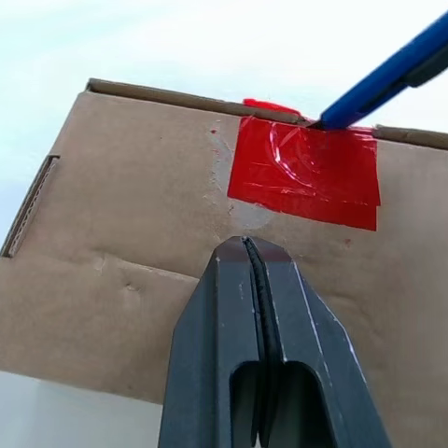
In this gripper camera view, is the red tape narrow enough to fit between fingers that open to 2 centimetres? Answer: No.
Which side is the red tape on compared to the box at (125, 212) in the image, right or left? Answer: right
